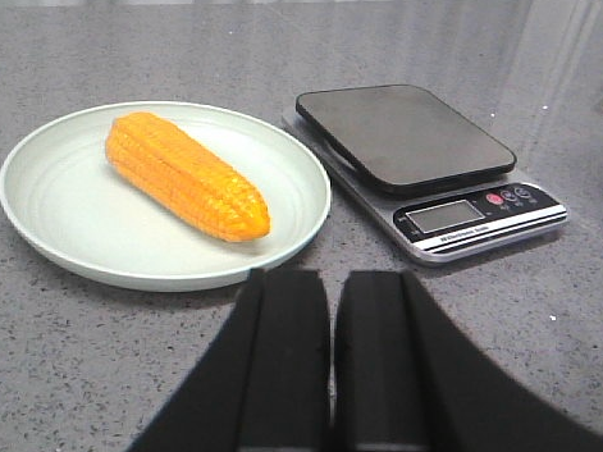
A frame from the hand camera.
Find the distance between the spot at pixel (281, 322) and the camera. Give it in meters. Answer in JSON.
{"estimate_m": 0.099}

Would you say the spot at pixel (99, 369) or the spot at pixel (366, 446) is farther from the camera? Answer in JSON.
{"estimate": "spot at pixel (99, 369)"}

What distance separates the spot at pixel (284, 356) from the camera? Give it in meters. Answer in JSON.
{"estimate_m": 0.091}

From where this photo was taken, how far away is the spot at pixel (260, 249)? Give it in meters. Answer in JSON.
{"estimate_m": 0.386}

